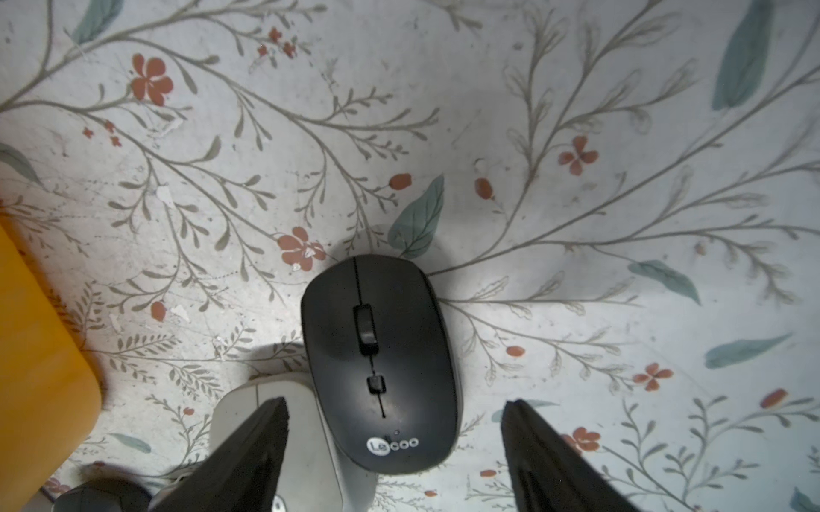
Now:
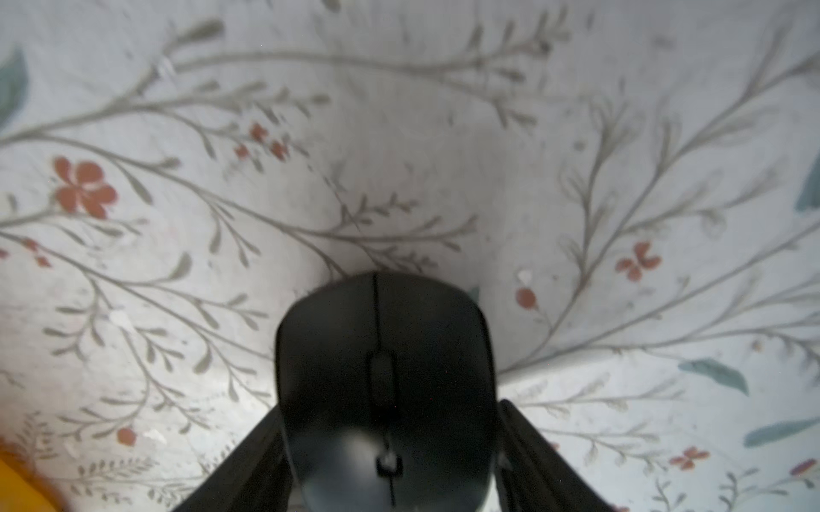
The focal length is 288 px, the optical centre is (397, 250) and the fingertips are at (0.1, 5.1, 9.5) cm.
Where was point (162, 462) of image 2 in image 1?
[183, 340]
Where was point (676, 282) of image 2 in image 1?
[615, 177]
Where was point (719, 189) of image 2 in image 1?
[640, 87]
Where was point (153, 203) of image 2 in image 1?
[197, 93]
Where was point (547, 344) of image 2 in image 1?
[505, 236]
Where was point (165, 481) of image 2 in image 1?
[184, 362]
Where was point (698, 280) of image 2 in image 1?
[634, 176]
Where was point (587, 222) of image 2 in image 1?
[530, 116]
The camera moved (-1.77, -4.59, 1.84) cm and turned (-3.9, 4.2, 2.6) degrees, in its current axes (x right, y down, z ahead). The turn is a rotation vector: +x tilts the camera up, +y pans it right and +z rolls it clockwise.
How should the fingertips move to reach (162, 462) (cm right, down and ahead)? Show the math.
In image 1: (183, 340)
Lens distortion: small
Without the rotation = (183, 340) rotated by (3.9, -4.2, -2.6) degrees = (157, 334)
Parallax in y = 334 − 462 = -128 px
Pixels from centre = 334 − 250 = 84 px
Depth = (focal length × move down − pixels from centre × move ahead) ÷ parallax = (288 × (-4.59) − 84 × 1.84) ÷ (-128) = (-1321.92 − 154.56) ÷ (-128) = -1476.48 ÷ (-128) = 11.5 cm
Right of the camera ≈ -9.4 cm
Down from the camera ≈ 7.9 cm
From the fingertips = (right, down, depth) − fingertips = (-9.4, 7.9, 11.5) − (0.1, 5.1, 9.5) = (-9.5, 2.8, 2.0) cm
Between the fingers? no
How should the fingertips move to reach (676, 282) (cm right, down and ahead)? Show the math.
In image 1: (615, 177)
Lens distortion: small
Without the rotation = (615, 177) rotated by (3.9, -4.2, -2.6) degrees = (584, 151)
Parallax in y = 151 − 282 = -131 px
Pixels from centre = 151 − 250 = -99 px
Depth = (focal length × move down − pixels from centre × move ahead) ÷ parallax = (288 × (-4.59) − (-99) × 1.84) ÷ (-131) = (-1321.92 − (-182.16)) ÷ (-131) = -1139.76 ÷ (-131) = 8.7 cm
Right of the camera = (x − centre x) × depth ÷ focal length = (676 − 397) × 8.7 ÷ 288 = 8.4 cm
Down from the camera = (y − centre y) × depth ÷ focal length = (282 − 250) × 8.7 ÷ 288 = 1.0 cm
From the fingertips = (right, down, depth) − fingertips = (8.4, 1.0, 8.7) − (0.1, 5.1, 9.5) = (8.3, -4.1, -0.8) cm
Between the fingers? no
